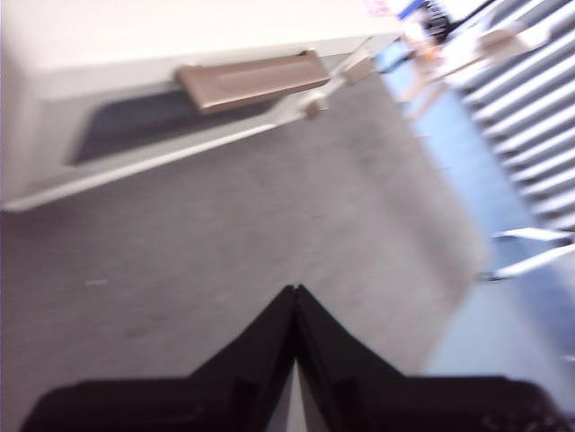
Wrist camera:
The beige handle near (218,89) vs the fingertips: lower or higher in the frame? higher
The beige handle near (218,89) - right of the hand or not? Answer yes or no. no
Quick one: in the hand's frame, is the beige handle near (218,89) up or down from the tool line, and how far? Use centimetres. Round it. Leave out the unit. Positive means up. 6
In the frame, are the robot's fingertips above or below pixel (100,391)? above
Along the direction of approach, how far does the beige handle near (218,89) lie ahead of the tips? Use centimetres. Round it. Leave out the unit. 15
